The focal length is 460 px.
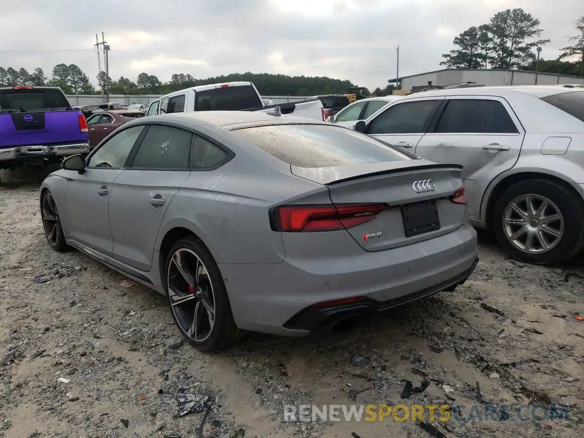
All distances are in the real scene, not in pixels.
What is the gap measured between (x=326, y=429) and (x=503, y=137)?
353 centimetres

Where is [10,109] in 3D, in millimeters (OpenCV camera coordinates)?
(-5606, -2181, 9156)

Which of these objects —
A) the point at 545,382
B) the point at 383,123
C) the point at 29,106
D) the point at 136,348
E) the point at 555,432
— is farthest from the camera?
the point at 29,106

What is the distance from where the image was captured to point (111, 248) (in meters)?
3.91

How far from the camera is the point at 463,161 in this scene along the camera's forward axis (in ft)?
16.0

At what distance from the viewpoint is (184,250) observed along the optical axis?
2992 millimetres

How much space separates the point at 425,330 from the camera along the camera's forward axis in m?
3.22

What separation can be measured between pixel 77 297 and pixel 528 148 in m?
4.37

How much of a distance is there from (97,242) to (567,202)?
4.20 metres

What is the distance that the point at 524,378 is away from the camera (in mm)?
2664

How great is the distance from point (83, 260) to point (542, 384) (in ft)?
14.4

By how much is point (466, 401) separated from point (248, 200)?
1608mm

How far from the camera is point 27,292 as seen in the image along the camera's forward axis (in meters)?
4.19

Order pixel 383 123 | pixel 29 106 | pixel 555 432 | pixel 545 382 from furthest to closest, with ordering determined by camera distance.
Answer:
pixel 29 106 > pixel 383 123 > pixel 545 382 > pixel 555 432

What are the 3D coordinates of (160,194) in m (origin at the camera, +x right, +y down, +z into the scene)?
(-0.92, -0.17, 3.20)

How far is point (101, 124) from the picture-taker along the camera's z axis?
546 inches

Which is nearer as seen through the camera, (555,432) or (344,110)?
(555,432)

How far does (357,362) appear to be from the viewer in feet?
9.41

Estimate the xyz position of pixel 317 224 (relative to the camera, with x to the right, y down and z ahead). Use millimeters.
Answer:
(133, 28, 2406)

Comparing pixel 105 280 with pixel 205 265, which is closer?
pixel 205 265

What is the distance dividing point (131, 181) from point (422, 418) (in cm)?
261

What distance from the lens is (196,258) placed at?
2.96 meters

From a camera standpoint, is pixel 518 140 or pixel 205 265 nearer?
pixel 205 265
